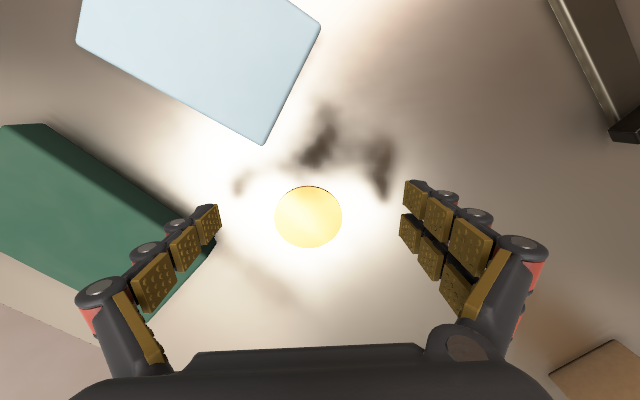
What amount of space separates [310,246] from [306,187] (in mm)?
57

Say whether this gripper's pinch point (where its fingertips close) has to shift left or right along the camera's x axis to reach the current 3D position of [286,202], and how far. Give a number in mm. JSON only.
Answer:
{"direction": "left", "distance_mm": 22}

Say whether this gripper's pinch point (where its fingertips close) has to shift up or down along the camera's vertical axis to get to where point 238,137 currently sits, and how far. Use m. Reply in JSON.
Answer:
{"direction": "up", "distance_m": 0.056}

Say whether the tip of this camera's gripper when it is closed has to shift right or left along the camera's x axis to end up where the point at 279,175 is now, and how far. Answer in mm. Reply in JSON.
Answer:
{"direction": "left", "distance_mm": 27}

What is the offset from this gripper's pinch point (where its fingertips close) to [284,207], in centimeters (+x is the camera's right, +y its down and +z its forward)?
(-2.4, -0.2, 2.8)

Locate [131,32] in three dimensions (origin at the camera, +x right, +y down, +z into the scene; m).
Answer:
(-0.117, -0.104, 0.143)

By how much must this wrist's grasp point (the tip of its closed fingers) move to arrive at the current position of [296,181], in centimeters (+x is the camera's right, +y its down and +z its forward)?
(-1.3, -2.4, 2.3)

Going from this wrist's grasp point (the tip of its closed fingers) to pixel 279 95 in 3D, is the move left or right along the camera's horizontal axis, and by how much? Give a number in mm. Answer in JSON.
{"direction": "left", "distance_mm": 22}

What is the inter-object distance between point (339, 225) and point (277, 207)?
0.057 m

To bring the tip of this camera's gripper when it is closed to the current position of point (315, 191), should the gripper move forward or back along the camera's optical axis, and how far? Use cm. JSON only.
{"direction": "forward", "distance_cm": 2.4}

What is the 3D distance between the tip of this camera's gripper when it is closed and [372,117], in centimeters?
8.5

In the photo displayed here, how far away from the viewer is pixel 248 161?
7.24 inches

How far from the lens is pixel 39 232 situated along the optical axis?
0.171 meters

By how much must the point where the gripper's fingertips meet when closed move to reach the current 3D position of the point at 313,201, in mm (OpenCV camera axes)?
(1, -7, 27)

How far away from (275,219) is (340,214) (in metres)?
0.057

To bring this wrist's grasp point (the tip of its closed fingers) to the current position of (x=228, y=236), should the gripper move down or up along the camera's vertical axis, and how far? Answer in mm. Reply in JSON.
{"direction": "down", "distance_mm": 25}

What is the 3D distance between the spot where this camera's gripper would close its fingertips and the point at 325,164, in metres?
0.043

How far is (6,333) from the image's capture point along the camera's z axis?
925 mm

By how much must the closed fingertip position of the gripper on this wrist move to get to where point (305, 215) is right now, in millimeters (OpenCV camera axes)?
(-6, 5, 32)

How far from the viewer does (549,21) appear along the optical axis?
0.158 metres
